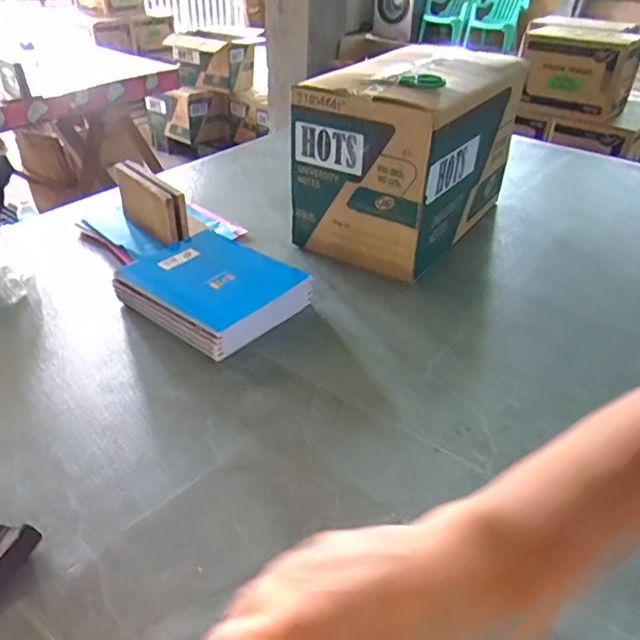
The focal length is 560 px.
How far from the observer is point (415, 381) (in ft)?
2.644

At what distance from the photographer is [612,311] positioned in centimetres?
104.7

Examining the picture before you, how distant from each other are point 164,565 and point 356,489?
0.705ft

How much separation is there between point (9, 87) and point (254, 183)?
135.9 centimetres

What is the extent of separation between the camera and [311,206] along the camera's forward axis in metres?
1.044

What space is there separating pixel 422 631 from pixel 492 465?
0.515m

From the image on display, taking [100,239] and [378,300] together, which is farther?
[100,239]

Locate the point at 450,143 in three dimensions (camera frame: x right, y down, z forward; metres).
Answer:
(0.221, -0.299, 0.946)

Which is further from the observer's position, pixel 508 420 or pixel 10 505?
pixel 508 420

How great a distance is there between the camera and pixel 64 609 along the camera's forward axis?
525 millimetres

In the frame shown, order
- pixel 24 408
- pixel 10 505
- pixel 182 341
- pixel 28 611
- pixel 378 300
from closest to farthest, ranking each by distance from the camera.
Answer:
1. pixel 28 611
2. pixel 10 505
3. pixel 24 408
4. pixel 182 341
5. pixel 378 300

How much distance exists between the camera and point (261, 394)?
765 millimetres

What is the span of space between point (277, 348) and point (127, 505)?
12.32 inches

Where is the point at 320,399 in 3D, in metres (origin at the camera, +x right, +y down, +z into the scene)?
(0.000, 0.107, 0.759)

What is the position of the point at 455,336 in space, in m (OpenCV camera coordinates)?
(0.216, 0.026, 0.894)

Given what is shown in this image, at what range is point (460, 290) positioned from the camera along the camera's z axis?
991 millimetres

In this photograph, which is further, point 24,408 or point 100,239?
point 100,239

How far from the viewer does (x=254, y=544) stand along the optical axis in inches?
22.57

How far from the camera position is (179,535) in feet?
1.915

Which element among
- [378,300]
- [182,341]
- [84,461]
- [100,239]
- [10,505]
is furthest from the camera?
[100,239]

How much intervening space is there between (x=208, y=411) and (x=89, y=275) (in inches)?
19.12

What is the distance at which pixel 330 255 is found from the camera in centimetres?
107.8

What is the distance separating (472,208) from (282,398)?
609 mm
